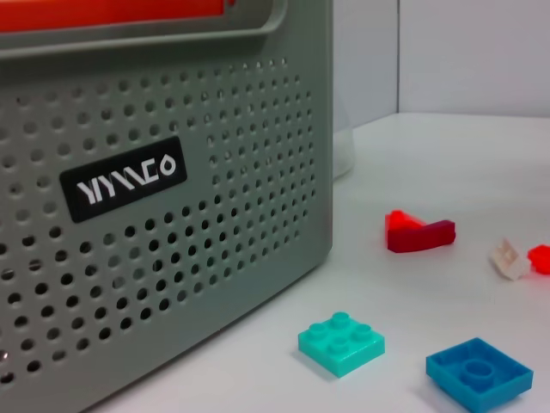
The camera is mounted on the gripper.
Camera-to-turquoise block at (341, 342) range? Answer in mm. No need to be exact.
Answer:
Looks like 260 mm.
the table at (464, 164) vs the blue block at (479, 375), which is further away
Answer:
Probably the table.
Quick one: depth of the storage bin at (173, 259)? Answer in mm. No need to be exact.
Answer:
252 mm, roughly.
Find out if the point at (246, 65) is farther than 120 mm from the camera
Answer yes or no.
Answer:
Yes
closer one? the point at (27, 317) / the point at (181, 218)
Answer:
That would be the point at (27, 317).
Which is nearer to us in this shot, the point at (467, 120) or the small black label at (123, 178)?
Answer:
The small black label at (123, 178).
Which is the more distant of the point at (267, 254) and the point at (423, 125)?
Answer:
The point at (423, 125) is further.
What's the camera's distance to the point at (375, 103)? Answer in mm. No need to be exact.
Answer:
Approximately 846 mm.
